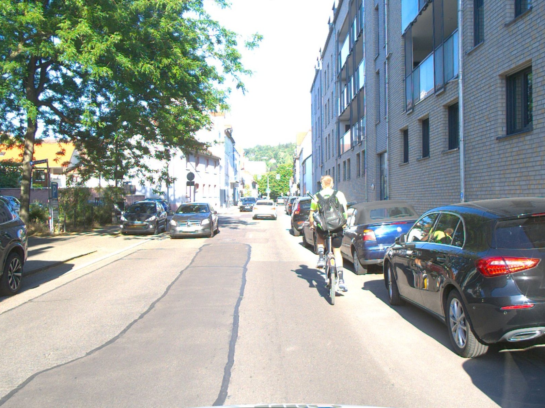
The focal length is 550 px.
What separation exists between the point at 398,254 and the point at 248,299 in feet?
7.88

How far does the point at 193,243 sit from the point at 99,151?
13892 millimetres

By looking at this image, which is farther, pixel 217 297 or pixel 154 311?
pixel 217 297

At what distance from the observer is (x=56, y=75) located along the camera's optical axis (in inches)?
1167

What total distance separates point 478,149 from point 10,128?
2525 centimetres

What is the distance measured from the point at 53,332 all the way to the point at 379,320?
13.7ft

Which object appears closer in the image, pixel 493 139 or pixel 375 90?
pixel 493 139

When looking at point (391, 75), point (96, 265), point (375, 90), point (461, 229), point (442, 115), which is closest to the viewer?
point (461, 229)

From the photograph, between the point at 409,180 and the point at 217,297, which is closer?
the point at 217,297

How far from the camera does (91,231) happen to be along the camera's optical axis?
86.8ft

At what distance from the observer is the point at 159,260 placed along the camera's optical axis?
48.1 ft

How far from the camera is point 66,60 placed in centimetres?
1287

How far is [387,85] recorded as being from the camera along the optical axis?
884 inches

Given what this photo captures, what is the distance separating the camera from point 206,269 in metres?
12.0

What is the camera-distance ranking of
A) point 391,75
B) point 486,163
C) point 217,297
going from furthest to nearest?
point 391,75, point 486,163, point 217,297

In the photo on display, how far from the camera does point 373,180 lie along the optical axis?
26.5 metres

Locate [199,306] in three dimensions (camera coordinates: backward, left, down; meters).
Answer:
(-7.95, 1.06, 1.42)

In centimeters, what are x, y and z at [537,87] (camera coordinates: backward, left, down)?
(-1003, -482, -203)

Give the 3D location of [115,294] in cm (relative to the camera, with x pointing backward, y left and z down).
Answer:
(-941, 269, 149)

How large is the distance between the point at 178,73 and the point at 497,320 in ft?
53.6

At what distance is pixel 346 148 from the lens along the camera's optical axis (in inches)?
1394

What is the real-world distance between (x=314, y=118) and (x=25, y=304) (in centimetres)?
5511

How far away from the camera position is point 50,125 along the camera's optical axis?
89.3 feet
